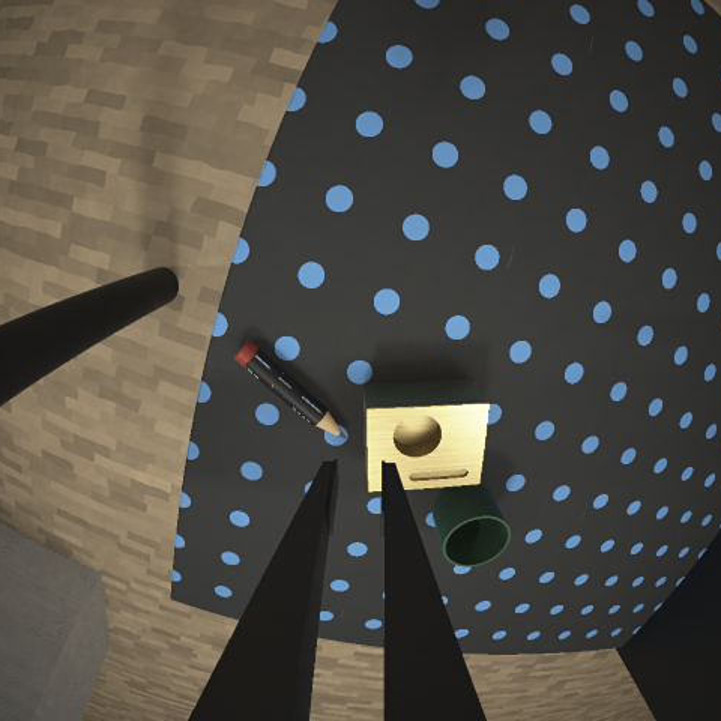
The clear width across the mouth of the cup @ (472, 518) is 2.2 inches.
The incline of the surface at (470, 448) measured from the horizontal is 0°.
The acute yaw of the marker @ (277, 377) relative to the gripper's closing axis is 45°.
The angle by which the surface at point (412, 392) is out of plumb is 0°.
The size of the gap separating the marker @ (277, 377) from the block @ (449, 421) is 0.6 inches.
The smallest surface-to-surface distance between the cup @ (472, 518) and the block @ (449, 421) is 1.2 inches.
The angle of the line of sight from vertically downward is 19°.
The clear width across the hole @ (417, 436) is 1.4 inches.
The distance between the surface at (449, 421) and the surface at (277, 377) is 5.1 inches.
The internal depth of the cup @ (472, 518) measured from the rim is 1.8 inches.
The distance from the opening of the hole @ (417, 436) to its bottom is 0.7 inches.
